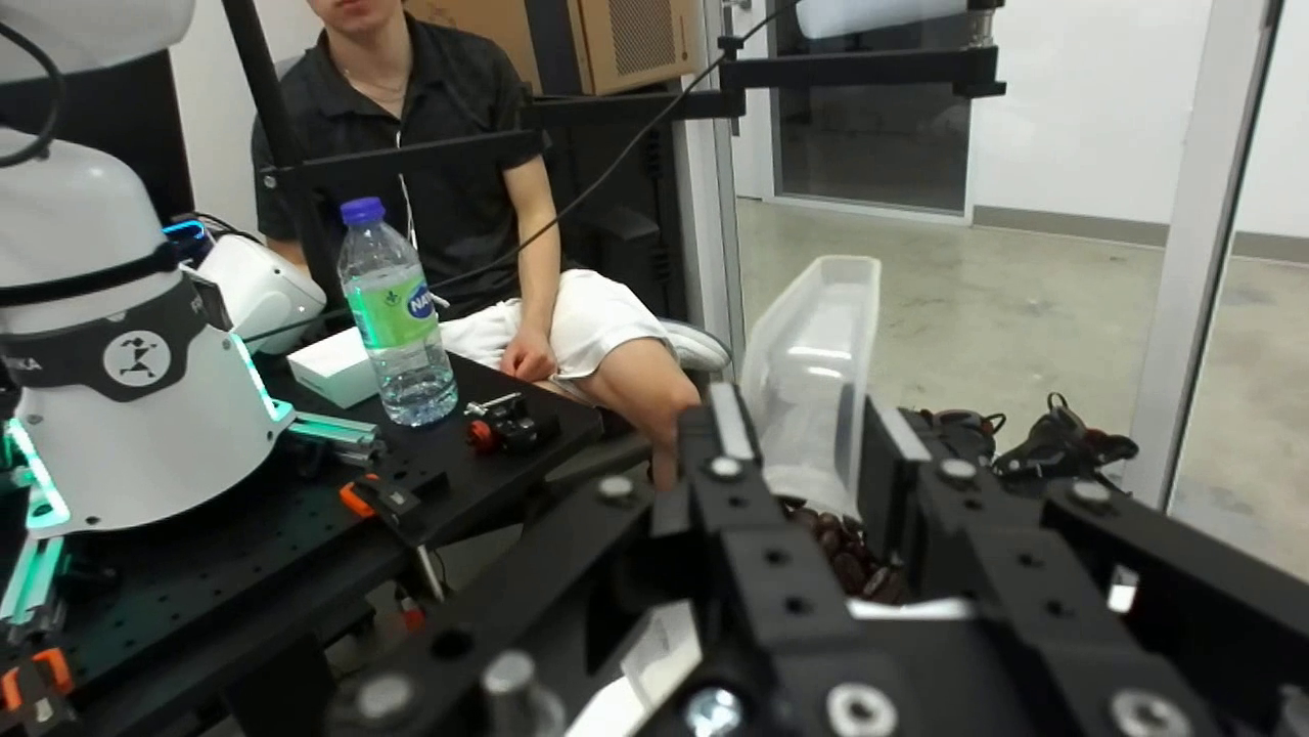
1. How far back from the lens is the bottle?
67.0 cm.
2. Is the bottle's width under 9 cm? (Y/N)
Y.
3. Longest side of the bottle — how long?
21.1 cm.
